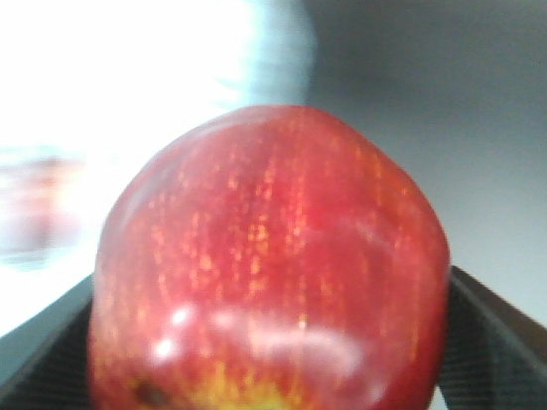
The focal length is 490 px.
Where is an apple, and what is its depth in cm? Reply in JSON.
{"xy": [272, 269], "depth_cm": 8.4}
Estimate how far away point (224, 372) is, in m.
0.078
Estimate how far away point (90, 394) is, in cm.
6.7
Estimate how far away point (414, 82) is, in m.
0.368
